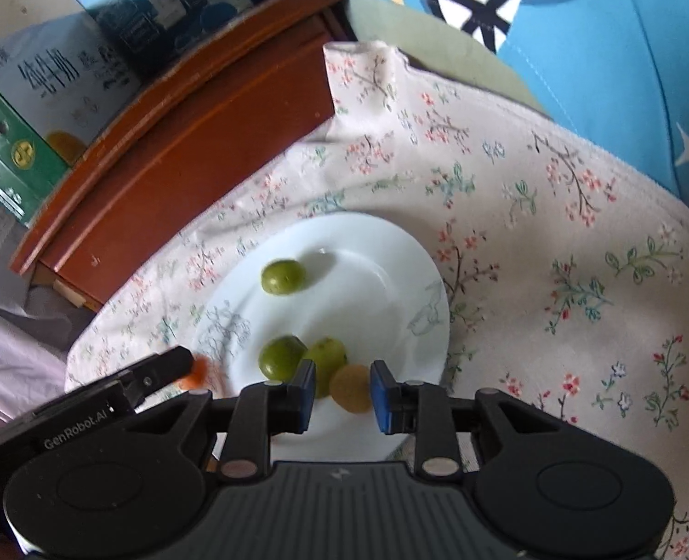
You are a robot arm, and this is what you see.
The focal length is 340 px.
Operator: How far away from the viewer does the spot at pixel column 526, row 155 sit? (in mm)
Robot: Somewhere near 165 millimetres.
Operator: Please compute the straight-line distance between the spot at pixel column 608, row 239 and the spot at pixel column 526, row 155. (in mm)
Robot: Best guess: 66 millimetres.
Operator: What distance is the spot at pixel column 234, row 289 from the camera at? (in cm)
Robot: Somewhere near 28.6 centimetres.
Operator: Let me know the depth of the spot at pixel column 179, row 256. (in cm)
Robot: The spot at pixel column 179, row 256 sits about 35.9 centimetres away.
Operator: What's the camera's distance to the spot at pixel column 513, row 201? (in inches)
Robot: 8.0 inches, roughly.
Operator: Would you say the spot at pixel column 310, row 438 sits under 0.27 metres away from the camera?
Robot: yes
